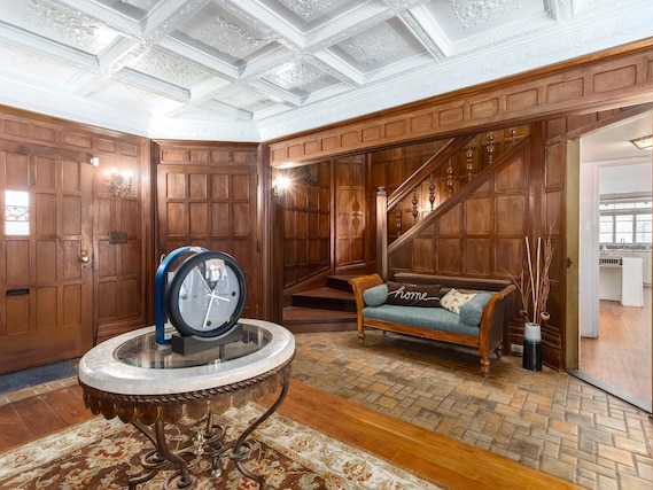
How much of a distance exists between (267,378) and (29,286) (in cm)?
352

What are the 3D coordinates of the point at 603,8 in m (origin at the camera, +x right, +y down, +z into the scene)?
(1.81, -1.55, 2.21)

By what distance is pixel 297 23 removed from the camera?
2512 millimetres

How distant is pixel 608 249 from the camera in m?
8.23

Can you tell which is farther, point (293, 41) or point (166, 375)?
point (293, 41)

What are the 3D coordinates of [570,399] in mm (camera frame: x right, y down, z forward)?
(2061, 1307, 2850)

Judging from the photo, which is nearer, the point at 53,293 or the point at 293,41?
the point at 293,41

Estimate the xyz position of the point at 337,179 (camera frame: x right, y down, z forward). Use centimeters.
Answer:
(23, -132, 686)

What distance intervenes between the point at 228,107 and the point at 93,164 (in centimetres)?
173

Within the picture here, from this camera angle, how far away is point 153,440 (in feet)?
5.72

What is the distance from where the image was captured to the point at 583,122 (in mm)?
3399

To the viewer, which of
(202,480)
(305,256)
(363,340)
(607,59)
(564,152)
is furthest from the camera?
(305,256)

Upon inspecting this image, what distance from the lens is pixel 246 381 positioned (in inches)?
55.7

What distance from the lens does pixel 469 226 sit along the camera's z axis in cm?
446

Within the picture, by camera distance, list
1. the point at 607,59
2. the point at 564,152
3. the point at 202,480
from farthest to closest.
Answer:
the point at 564,152 > the point at 607,59 > the point at 202,480

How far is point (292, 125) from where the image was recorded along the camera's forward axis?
4.28m

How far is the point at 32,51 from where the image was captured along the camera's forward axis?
108 inches

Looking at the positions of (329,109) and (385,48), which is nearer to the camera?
(385,48)

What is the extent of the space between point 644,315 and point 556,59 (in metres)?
5.75

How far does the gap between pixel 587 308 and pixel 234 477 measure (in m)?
4.85

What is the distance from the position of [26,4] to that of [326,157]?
2761 mm

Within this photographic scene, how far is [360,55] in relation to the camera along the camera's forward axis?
2.97 metres

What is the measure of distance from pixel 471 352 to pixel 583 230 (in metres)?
2.27
